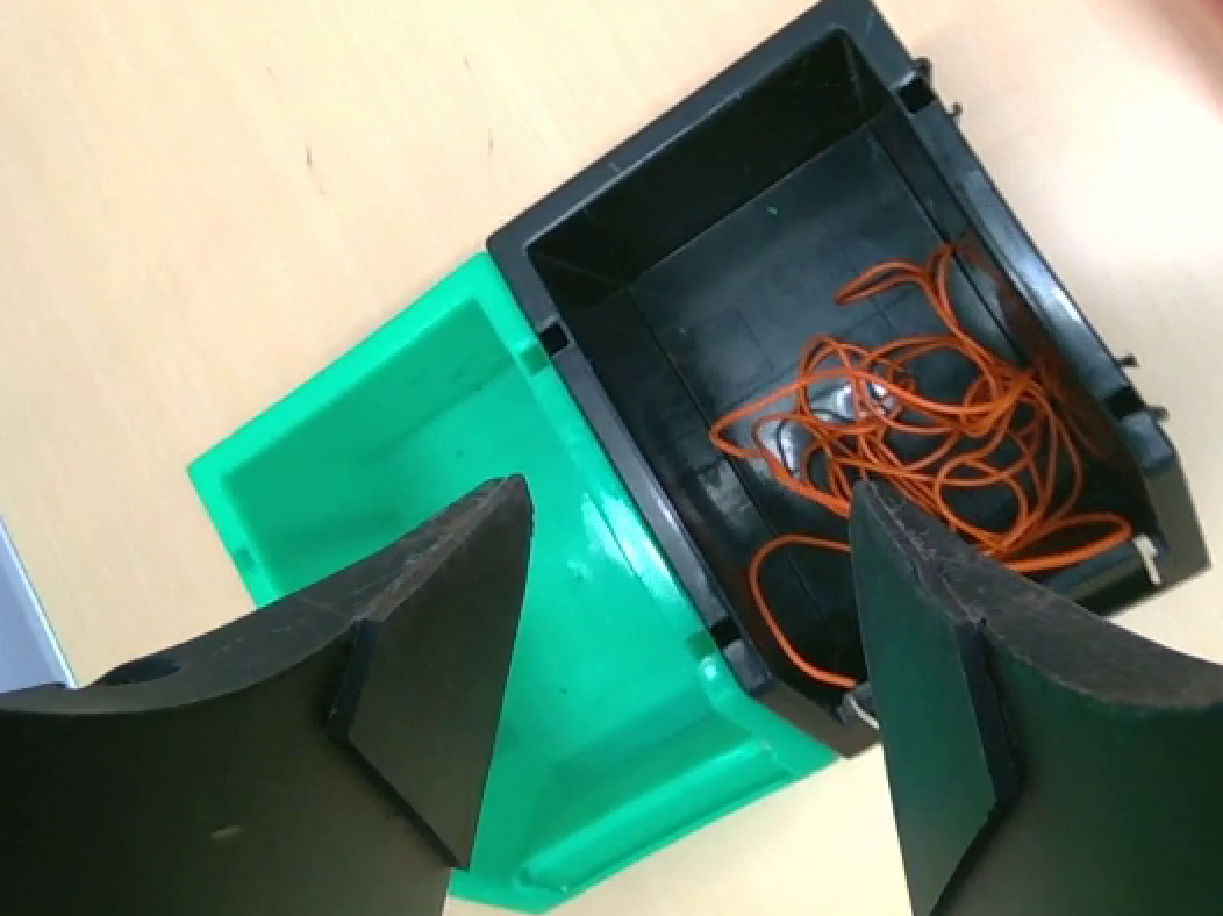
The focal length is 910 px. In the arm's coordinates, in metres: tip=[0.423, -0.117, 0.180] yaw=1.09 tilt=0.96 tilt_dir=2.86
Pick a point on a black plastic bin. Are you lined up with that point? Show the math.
Black plastic bin: pixel (677, 273)
Where the gripper would land if it went straight down: (831, 463)
Error right in the image ≈ -0.054 m
Error up in the image ≈ 0.067 m
Image right, in the arm's axes = (cos(yaw), sin(yaw)) = (cos(1.09), sin(1.09)) = (0.462, 0.887)
Image up, in the arm's axes = (-sin(yaw), cos(yaw)) = (-0.887, 0.462)
Move = error right · image right + error up · image up = -0.054 · (0.462, 0.887) + 0.067 · (-0.887, 0.462) = (-0.084, -0.017) m
Goal = tip + move = (0.423, -0.117) + (-0.084, -0.017) = (0.339, -0.134) m
Distance to move = √((-0.084)² + (-0.017)²) = 0.086 m
Lined up (within 0.02 m)? 0.086 ≥ 0.02, so no
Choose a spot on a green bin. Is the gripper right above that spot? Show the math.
Green bin: pixel (631, 742)
Where the gripper would land if it went straight down: (831, 463)
Error right in the image ≈ -0.075 m
Error up in the image ≈ -0.099 m
Image right, in the arm's axes = (cos(yaw), sin(yaw)) = (cos(1.09), sin(1.09)) = (0.462, 0.887)
Image up, in the arm's axes = (-sin(yaw), cos(yaw)) = (-0.887, 0.462)
Move = error right · image right + error up · image up = -0.075 · (0.462, 0.887) + (-0.099) · (-0.887, 0.462) = (0.053, -0.112) m
Goal = tip + move = (0.423, -0.117) + (0.053, -0.112) = (0.476, -0.229) m
Distance to move = √(0.053² + (-0.112)²) = 0.124 m
Lined up (within 0.02 m)? 0.124 ≥ 0.02, so no
